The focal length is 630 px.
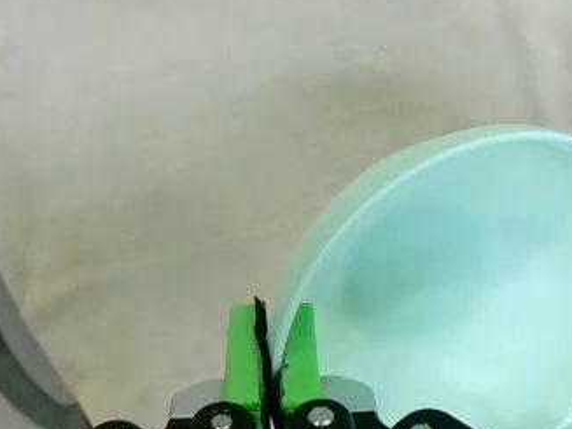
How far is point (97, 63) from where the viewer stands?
19.9 cm

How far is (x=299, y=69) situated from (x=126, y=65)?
0.193ft

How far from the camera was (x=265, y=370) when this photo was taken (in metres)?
0.13

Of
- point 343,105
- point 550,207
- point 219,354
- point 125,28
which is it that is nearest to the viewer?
point 550,207

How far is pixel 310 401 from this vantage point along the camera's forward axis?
0.376ft

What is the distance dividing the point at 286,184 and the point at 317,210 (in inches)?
0.60

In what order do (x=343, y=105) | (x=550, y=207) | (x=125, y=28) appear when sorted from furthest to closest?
(x=343, y=105), (x=125, y=28), (x=550, y=207)

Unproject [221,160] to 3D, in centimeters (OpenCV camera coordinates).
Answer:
(-2.3, -1.9, 21.9)

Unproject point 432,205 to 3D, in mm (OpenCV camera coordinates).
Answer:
(37, -2, 158)

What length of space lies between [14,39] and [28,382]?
122mm

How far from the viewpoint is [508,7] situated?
21.4cm

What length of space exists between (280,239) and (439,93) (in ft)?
0.26

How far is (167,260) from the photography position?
226 millimetres

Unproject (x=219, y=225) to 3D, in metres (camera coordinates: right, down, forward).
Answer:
(-0.024, 0.004, 0.226)

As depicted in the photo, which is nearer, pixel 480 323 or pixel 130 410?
pixel 480 323

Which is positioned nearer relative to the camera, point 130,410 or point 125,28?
point 125,28

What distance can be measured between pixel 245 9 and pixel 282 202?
0.225ft

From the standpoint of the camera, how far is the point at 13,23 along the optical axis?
187 mm

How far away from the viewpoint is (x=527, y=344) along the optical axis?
7.01 inches

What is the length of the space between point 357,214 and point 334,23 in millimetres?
97

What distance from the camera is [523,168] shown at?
0.15m

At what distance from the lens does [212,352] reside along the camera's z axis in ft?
0.79

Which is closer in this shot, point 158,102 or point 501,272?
point 501,272
